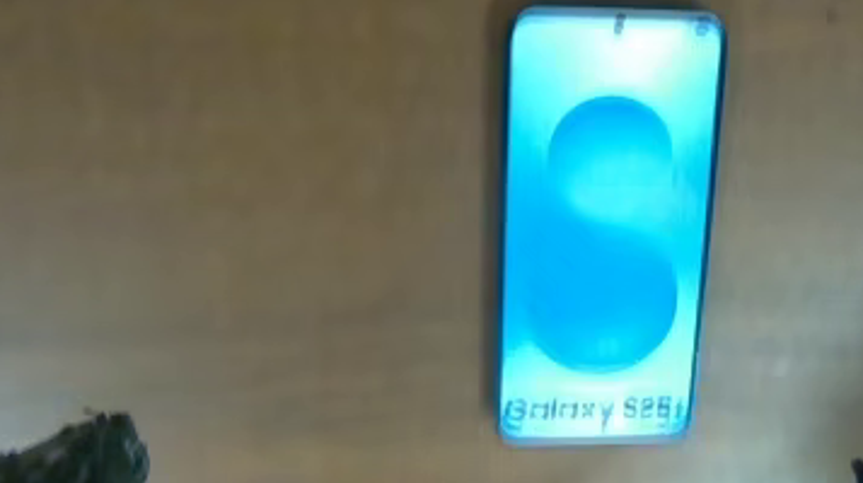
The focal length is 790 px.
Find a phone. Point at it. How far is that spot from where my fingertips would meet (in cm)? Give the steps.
Where the fingertips would meet: pixel (510, 472), depth: about 9.5 cm
Phone: pixel (617, 71), depth: about 26.6 cm
Forward = object depth - fingertip depth = 26.6 - 9.5 = 17.1 cm
Right of the fingertips: about 3.4 cm
Down from the fingertips: about -7.6 cm
Straight-line distance = sqrt(forward^2 + right^2 + down^2) = sqrt(17.1^2 + 3.4^2 + (-7.6)^2) = 19.0 cm
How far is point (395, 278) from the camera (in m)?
0.285
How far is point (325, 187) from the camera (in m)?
0.276
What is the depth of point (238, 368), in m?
0.287
